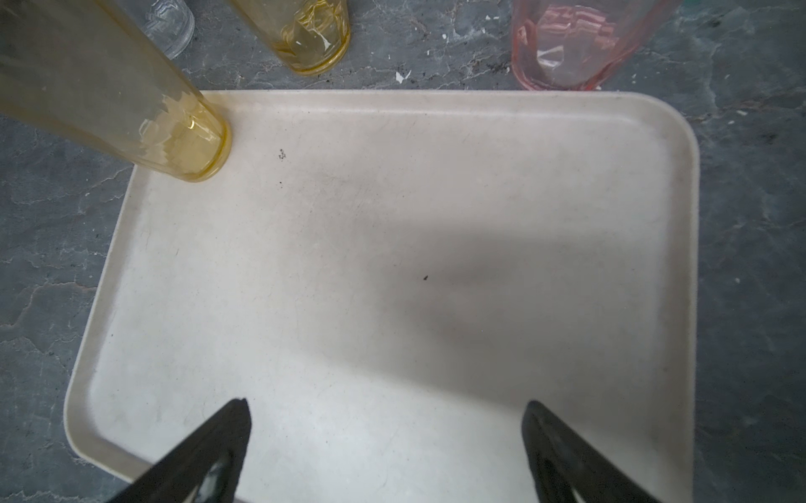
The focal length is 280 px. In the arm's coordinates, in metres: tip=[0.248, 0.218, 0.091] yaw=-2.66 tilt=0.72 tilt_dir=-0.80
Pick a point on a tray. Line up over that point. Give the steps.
Tray: at (429, 259)
Going straight down, the gripper lands at: (414, 370)
Gap right in the image ≈ 0.012 m
Gap up in the image ≈ 0.062 m
Image right, in the arm's axes = (cos(yaw), sin(yaw)) = (cos(-2.66), sin(-2.66)) = (-0.886, -0.463)
Image up, in the arm's axes = (-sin(yaw), cos(yaw)) = (0.463, -0.886)
Move = gap right * image right + gap up * image up = 0.012 * (-0.886, -0.463) + 0.062 * (0.463, -0.886) = (0.018, -0.060) m
Target = tip + move = (0.248, 0.218) + (0.018, -0.060) = (0.266, 0.158) m
Distance to move = sqrt(0.018^2 + (-0.060)^2) = 0.063 m
Already lined up (within 0.02 m)? 0.063 >= 0.02, so no
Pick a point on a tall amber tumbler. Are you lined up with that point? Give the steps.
Tall amber tumbler: at (90, 82)
Going straight down, the gripper lands at: (414, 370)
Gap right in the image ≈ -0.150 m
Gap up in the image ≈ 0.140 m
Image right, in the arm's axes = (cos(yaw), sin(yaw)) = (cos(-2.66), sin(-2.66)) = (-0.886, -0.463)
Image up, in the arm's axes = (-sin(yaw), cos(yaw)) = (0.463, -0.886)
Move = gap right * image right + gap up * image up = -0.150 * (-0.886, -0.463) + 0.140 * (0.463, -0.886) = (0.198, -0.055) m
Target = tip + move = (0.248, 0.218) + (0.198, -0.055) = (0.446, 0.163) m
Distance to move = sqrt(0.198^2 + (-0.055)^2) = 0.205 m
Lined up (within 0.02 m)? 0.205 >= 0.02, so no
